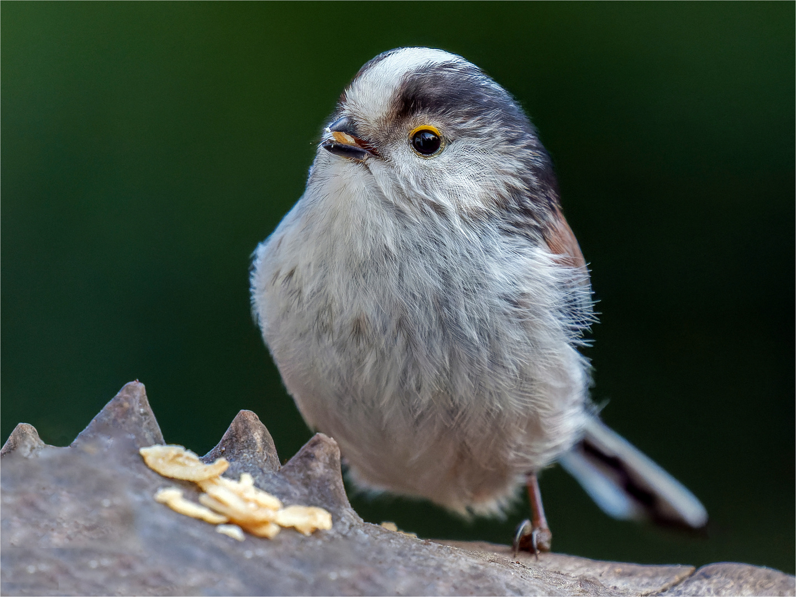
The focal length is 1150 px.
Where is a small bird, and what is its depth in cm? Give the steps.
Position in the image: (446, 302)
Edges: (350, 83), (549, 545)
Apparent size = √((549 − 350)² + (545 − 83)²) = 503 px
Real size ≈ 6.2 cm
Distance from the camera = focal length × real size ÷ apparent size = 1150 × 6.2 ÷ 503 = 14.2 cm
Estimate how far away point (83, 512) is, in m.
0.103
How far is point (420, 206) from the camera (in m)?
0.137
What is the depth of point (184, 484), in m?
0.109
